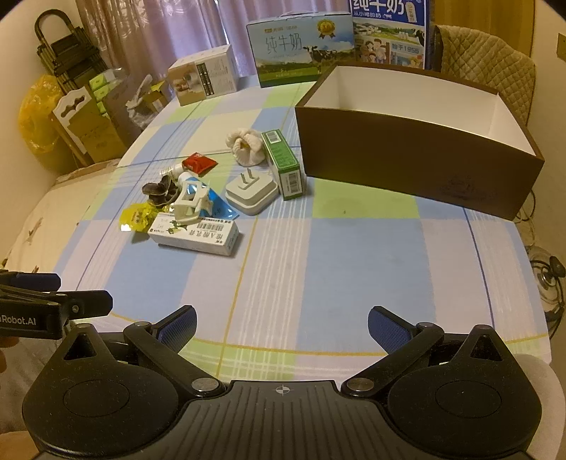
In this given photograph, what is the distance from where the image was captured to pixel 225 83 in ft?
2.143

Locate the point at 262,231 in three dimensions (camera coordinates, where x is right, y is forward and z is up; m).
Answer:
(-0.026, 0.350, 0.016)

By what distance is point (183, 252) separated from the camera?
35.0 centimetres

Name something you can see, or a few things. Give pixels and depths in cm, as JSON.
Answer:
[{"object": "brown box", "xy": [417, 159], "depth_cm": 29.7}]

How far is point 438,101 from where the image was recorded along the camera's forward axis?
0.405 m

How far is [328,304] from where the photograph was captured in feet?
0.901

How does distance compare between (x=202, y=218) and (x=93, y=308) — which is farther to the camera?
(x=202, y=218)

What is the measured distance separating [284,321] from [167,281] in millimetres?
167

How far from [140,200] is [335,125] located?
14.69 inches

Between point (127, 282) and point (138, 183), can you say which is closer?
point (127, 282)

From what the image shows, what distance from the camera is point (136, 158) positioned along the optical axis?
1.833 ft

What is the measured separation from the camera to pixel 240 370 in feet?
0.802

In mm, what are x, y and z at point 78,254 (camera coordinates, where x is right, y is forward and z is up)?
(-389, 394, -21)

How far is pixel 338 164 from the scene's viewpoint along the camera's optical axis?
36.1 cm

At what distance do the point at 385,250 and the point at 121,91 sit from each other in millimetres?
1489

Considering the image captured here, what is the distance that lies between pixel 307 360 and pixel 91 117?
143.3cm

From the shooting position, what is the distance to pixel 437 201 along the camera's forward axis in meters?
0.332

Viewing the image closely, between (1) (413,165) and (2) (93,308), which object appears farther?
(1) (413,165)
